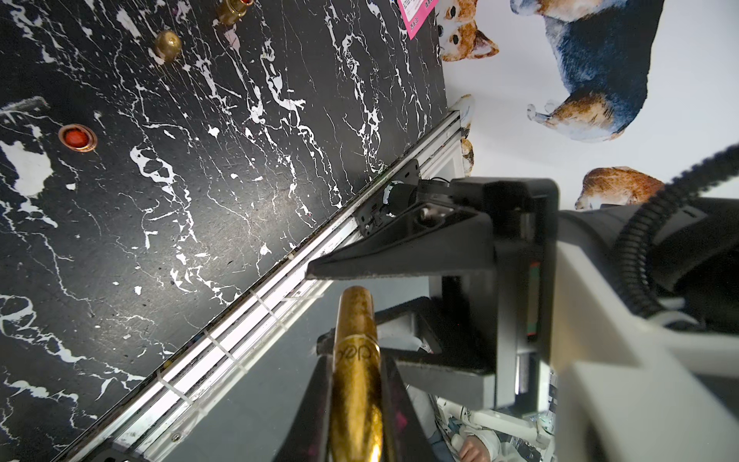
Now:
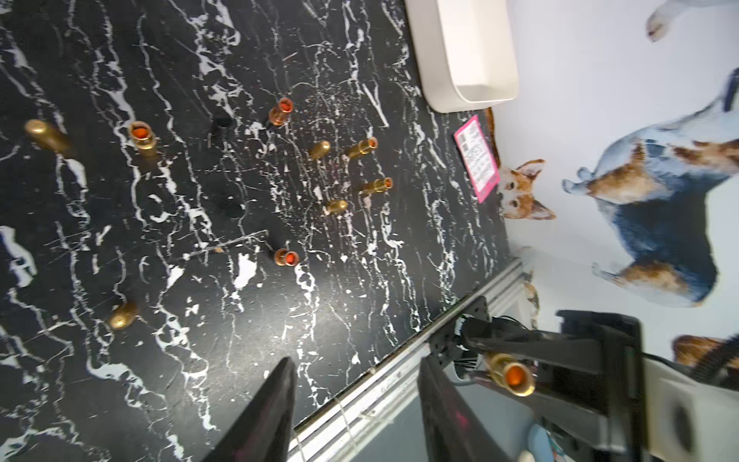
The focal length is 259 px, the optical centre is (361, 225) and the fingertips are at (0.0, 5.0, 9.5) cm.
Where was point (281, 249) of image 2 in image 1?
[69, 125]
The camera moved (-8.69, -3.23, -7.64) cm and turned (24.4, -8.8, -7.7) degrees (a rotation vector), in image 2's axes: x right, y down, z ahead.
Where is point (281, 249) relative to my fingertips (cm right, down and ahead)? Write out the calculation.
In image 1: (69, 125)
Lens distortion: small
With the camera's turn undone = (69, 125) rotated by (-24.4, 8.8, 7.7) degrees = (170, 217)
Parallax in x = 170 - 281 = -111 px
Pixels from centre = 170 - 361 = -191 px
Depth = (focal length · move right - pixels from centre · move ahead) / parallax = (259 · (-8.69) - (-191) · (-7.64)) / (-111) = (-2250.71 - 1459.24) / (-111) = -3709.95 / (-111) = 33.4 cm
Right of the camera ≈ -10.3 cm
Down from the camera ≈ 2.9 cm
Offset = (right, down, depth) - fingertips = (-10.3, 2.9, 33.4) - (0.0, 5.0, 9.5) = (-10.3, -2.1, 23.9) cm
Between the fingers? no
